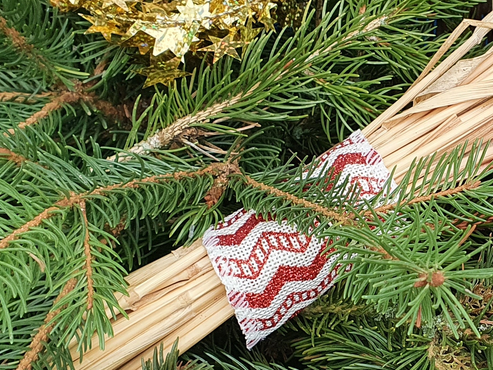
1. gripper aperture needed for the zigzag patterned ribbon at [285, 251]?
approx. 4.3 cm
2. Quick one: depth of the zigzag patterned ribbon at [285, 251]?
approx. 51.1 cm
